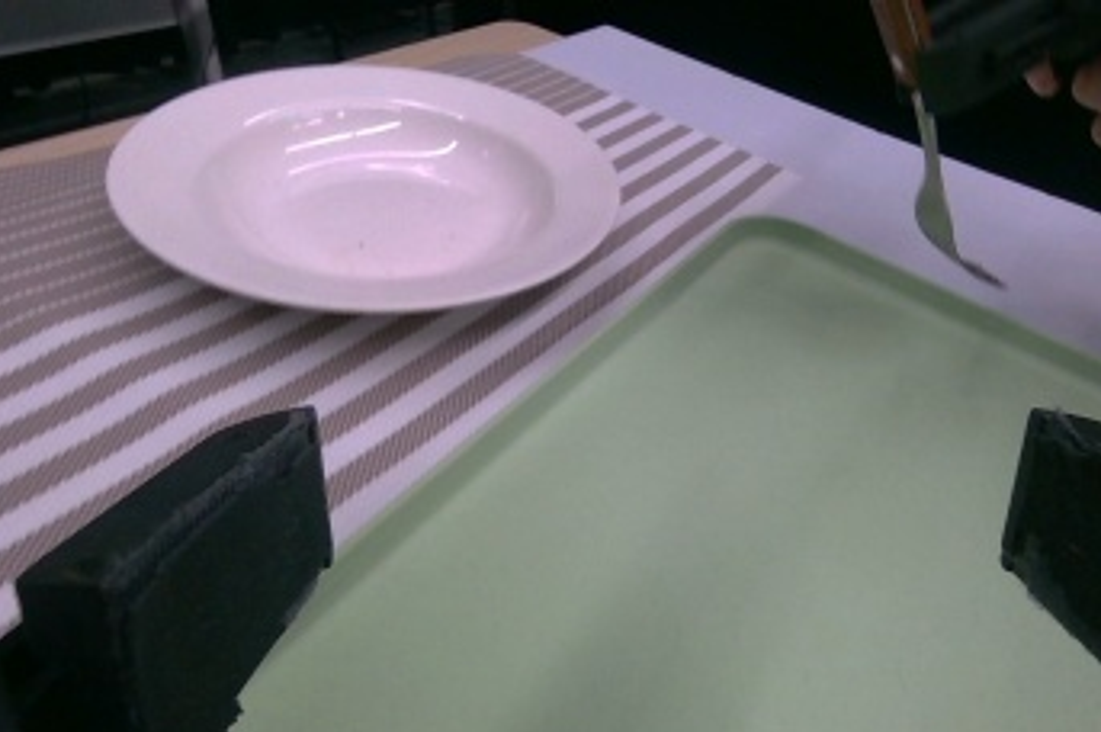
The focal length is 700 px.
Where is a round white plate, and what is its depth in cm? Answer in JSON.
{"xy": [351, 187], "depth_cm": 34.1}
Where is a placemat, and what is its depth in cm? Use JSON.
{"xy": [94, 361], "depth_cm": 24.7}
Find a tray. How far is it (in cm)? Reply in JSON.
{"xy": [685, 585], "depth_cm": 21.8}
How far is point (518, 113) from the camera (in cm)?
37.3
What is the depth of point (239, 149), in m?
0.32
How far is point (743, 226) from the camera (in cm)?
36.6
